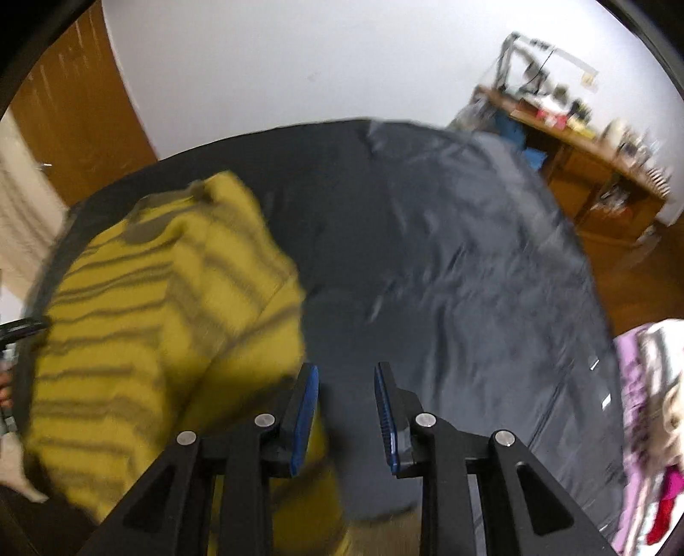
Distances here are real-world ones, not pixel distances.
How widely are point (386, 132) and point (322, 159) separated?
0.145m

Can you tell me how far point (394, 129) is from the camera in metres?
0.421

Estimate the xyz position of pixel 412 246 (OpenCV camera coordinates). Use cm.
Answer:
(7.1, -5.7, 27.7)

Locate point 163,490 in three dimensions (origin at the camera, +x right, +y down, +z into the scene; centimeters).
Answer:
(-4.8, 5.0, 4.2)

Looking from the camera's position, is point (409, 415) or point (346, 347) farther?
point (346, 347)

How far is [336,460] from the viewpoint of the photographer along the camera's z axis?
0.583 feet

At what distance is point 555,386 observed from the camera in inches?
7.23

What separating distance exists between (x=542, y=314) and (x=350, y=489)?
0.248m

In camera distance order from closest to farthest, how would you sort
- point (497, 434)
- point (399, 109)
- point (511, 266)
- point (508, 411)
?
point (497, 434)
point (508, 411)
point (511, 266)
point (399, 109)

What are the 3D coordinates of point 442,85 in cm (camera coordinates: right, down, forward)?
(52.7, -117.3, 102.4)

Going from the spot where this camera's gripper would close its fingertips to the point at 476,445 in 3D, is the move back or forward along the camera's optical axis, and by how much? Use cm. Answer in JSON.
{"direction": "back", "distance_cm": 6.8}

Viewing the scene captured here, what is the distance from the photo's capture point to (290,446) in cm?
6.5

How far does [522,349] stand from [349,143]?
1.322 feet

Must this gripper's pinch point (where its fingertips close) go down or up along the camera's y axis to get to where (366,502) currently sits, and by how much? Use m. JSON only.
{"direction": "down", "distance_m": 0.119}

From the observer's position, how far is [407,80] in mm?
1028

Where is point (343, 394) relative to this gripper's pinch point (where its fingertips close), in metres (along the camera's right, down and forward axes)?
(-0.004, 0.041, 0.077)

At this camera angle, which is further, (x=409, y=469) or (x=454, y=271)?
(x=454, y=271)

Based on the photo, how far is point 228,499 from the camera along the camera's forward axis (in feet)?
0.138

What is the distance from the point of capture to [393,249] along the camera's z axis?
0.276m

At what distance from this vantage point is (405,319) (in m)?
0.235

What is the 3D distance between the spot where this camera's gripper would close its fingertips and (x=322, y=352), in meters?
0.101

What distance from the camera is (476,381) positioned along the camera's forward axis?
0.653 ft

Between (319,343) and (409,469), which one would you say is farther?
(319,343)

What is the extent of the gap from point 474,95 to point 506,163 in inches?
48.56

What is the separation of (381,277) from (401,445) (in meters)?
0.205

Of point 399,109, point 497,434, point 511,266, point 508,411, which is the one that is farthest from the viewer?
point 399,109

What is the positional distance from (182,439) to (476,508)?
204 millimetres
